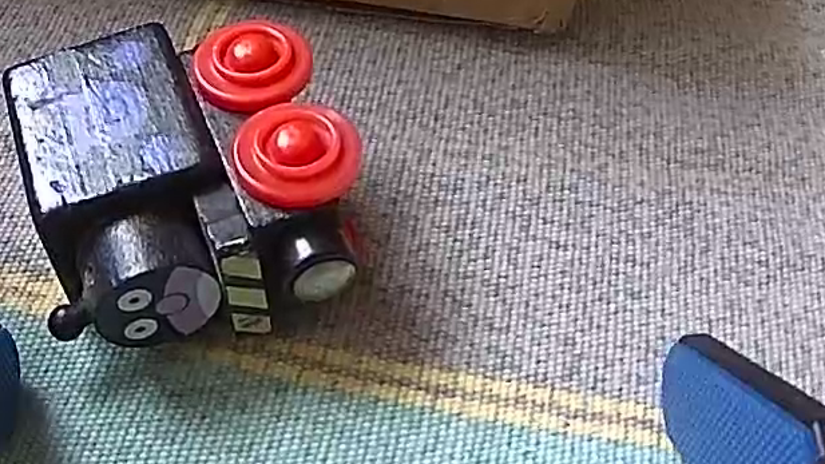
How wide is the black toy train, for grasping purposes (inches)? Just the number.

1.9

